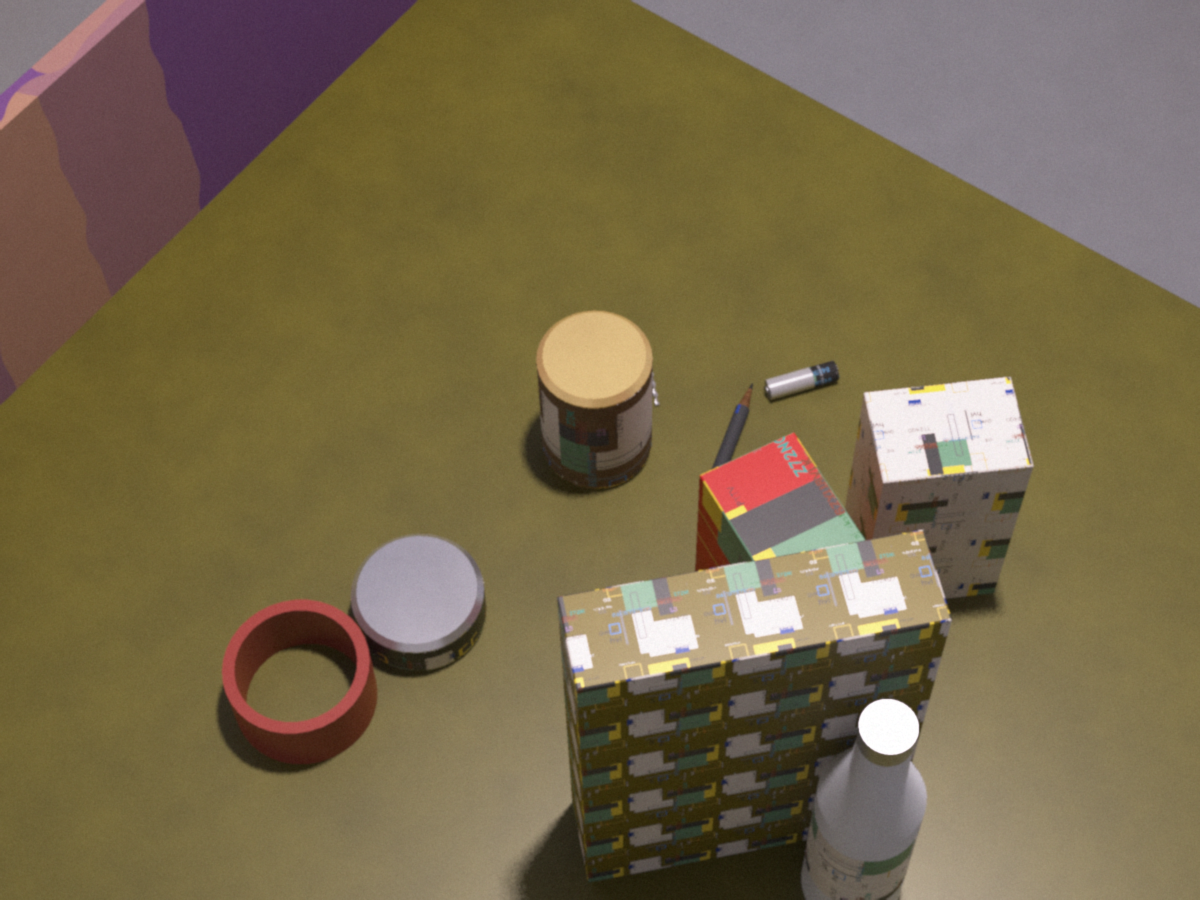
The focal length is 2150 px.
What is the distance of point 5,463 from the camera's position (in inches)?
57.45

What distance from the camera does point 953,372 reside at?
4.871 feet

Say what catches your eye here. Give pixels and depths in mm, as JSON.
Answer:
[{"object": "pen", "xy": [734, 430], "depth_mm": 1452}]

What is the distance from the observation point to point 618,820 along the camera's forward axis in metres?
1.22

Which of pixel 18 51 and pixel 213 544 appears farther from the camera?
pixel 18 51

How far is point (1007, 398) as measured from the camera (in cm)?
128.0

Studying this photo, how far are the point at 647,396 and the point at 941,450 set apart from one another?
21.0 cm

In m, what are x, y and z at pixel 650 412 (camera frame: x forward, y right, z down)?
(1.408, 0.033, -0.025)

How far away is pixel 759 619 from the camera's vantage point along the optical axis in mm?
1078

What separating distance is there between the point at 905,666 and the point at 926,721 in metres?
0.25

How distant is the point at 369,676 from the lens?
1.33 m

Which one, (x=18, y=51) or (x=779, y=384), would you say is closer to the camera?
(x=779, y=384)

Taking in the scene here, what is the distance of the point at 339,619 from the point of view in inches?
52.79

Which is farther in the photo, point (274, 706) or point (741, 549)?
point (274, 706)

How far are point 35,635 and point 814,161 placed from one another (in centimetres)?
64.9

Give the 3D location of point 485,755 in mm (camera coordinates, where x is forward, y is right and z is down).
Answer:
(1344, -72, 191)

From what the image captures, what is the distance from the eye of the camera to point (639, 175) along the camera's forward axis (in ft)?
5.17

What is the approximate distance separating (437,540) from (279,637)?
0.12 meters
